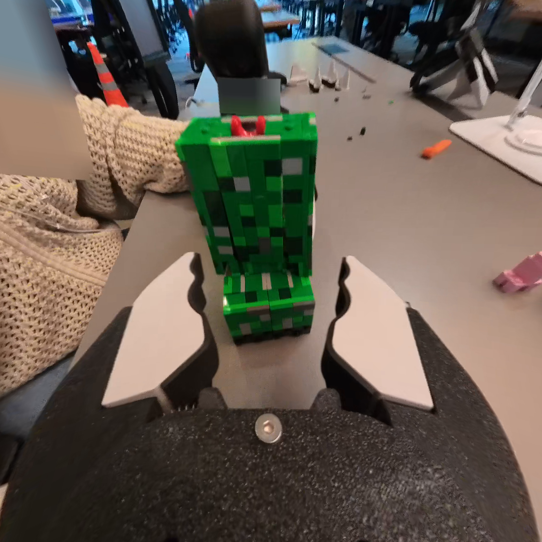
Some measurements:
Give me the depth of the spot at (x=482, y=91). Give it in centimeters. 45.7 centimeters
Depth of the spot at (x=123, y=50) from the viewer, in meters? 2.811 meters
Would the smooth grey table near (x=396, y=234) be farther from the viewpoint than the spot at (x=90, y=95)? Nope
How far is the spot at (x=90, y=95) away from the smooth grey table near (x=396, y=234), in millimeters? 4318 millimeters
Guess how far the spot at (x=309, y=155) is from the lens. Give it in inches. 4.1 inches
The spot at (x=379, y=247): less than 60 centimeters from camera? Yep
